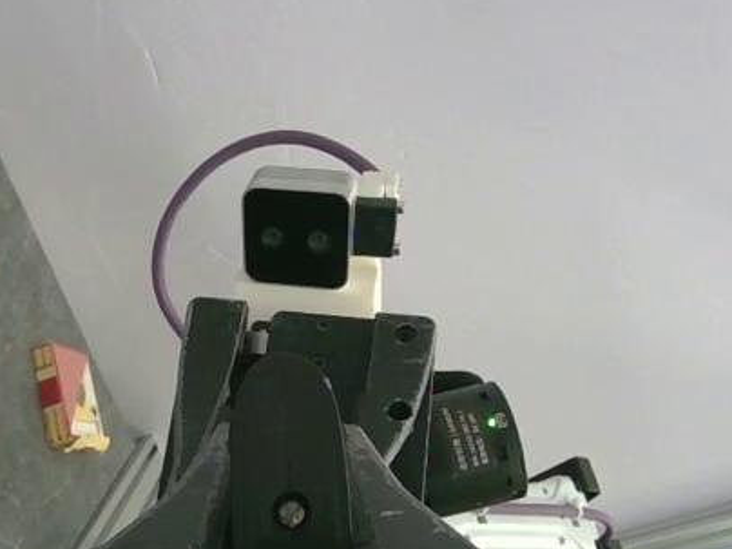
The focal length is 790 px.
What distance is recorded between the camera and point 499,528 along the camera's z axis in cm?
48.6

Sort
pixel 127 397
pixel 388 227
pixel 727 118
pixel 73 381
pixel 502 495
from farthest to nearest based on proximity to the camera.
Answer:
pixel 127 397 > pixel 727 118 > pixel 73 381 > pixel 502 495 > pixel 388 227

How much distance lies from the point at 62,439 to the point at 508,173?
0.486 metres

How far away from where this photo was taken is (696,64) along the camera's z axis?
30.08 inches

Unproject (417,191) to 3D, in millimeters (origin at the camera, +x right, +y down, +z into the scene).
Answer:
(49, -81, 793)

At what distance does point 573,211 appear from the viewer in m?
0.797

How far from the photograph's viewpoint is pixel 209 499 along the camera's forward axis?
10.1 centimetres

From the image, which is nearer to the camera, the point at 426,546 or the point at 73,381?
the point at 426,546

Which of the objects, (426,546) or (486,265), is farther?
(486,265)

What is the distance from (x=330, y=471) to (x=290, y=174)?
0.221 metres

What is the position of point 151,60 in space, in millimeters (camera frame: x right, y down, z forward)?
(-209, -206, 760)

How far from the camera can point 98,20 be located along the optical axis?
0.750 meters

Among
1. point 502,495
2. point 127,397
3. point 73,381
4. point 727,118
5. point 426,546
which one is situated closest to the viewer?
point 426,546

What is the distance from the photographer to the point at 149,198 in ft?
2.593

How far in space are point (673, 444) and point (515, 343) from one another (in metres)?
0.208

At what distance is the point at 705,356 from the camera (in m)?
0.832

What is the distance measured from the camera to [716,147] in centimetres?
78.2

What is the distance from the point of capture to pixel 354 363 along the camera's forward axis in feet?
0.920

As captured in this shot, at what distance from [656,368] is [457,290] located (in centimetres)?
22.5

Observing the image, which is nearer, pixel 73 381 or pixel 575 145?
pixel 73 381

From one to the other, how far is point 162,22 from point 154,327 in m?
0.305

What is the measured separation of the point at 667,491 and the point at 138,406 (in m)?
0.591

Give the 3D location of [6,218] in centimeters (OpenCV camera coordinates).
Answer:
(-33.6, -5.3, 70.8)
